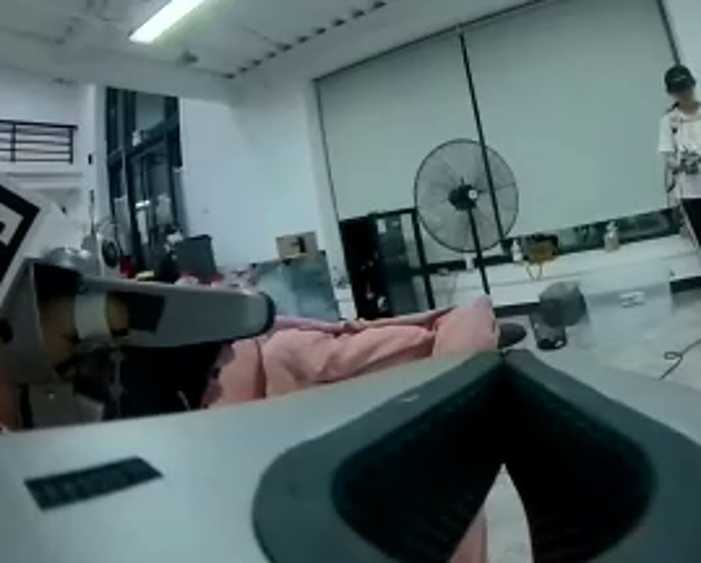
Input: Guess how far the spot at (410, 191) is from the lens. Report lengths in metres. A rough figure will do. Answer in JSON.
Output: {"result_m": 3.7}
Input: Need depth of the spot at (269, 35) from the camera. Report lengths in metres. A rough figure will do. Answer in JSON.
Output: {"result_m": 3.6}
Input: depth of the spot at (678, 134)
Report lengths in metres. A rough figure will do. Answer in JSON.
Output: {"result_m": 1.6}
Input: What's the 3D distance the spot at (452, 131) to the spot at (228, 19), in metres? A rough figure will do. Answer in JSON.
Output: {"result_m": 2.3}
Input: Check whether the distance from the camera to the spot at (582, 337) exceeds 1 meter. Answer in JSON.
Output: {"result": true}
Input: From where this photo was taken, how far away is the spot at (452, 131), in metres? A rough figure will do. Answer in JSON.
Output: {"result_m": 3.3}
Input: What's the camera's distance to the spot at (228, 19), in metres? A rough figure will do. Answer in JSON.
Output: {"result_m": 3.2}
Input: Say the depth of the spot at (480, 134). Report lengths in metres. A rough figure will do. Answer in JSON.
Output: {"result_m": 3.1}
